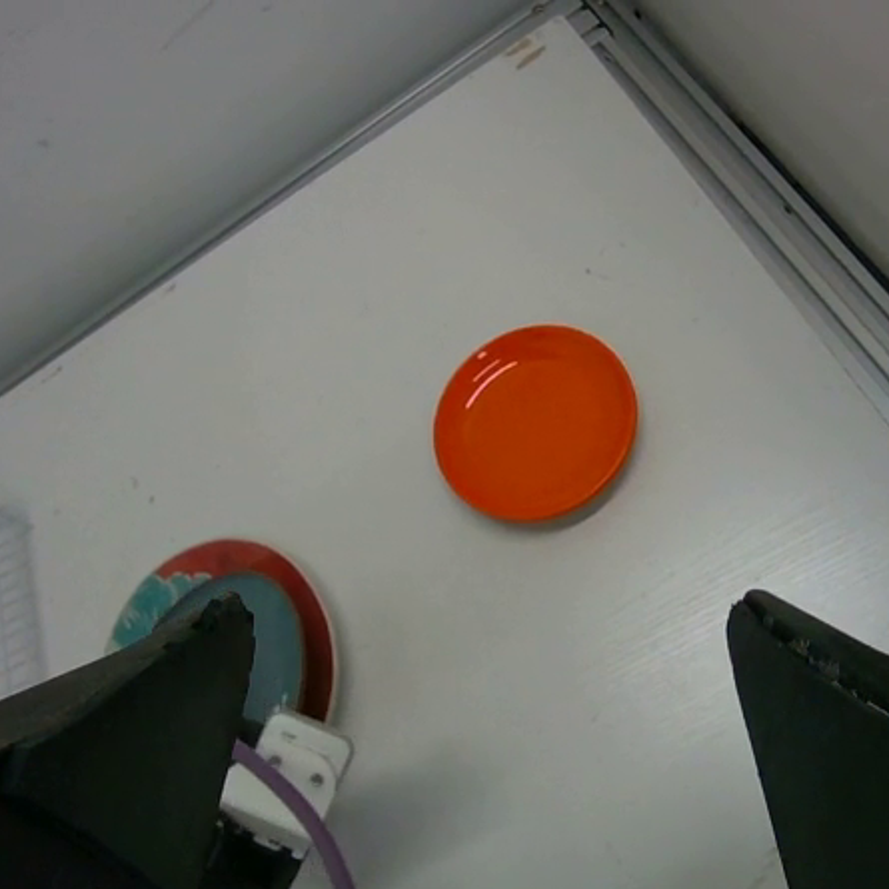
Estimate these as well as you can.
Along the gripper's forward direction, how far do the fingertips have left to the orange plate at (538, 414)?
Approx. 34.2 cm
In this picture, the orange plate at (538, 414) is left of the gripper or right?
Right
